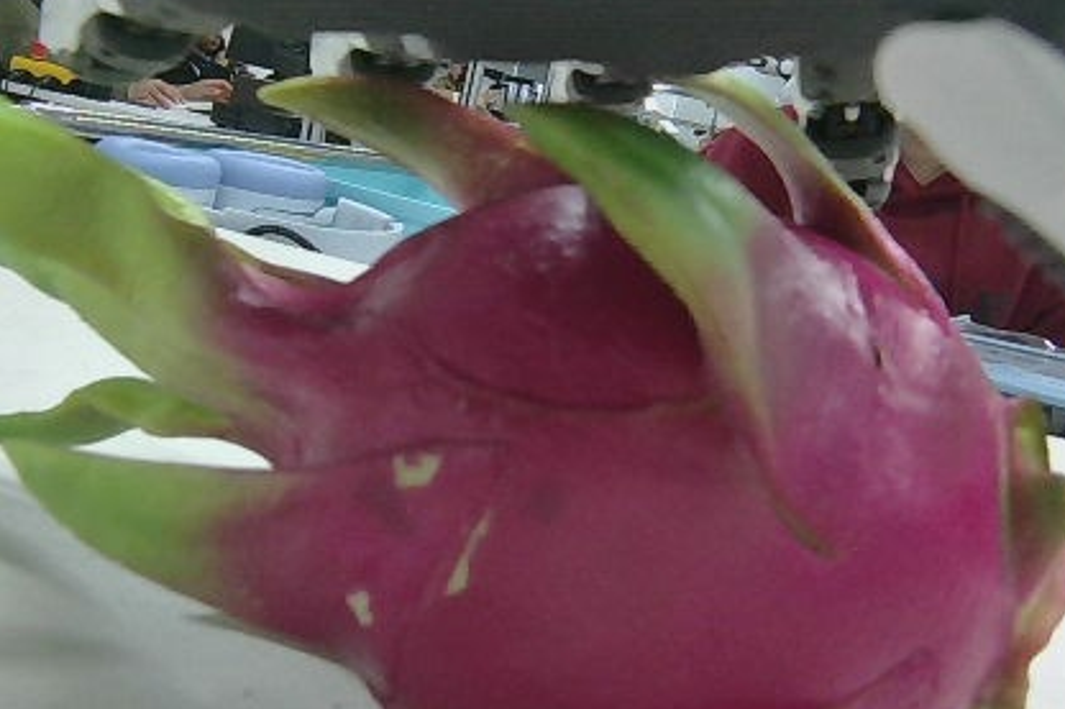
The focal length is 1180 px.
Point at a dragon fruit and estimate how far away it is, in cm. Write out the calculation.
Pixel: (651, 492)
Edges: (190, 593), (555, 109)
Span in the image = √((555 - 190)² + (593 - 109)²) = 606 px
Actual span ≈ 7.4 cm
Distance = focal length × actual span / span in the image = 1180 × 7.4 / 606 = 14.4 cm
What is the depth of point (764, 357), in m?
0.129
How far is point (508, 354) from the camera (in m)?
0.135
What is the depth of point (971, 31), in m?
0.082
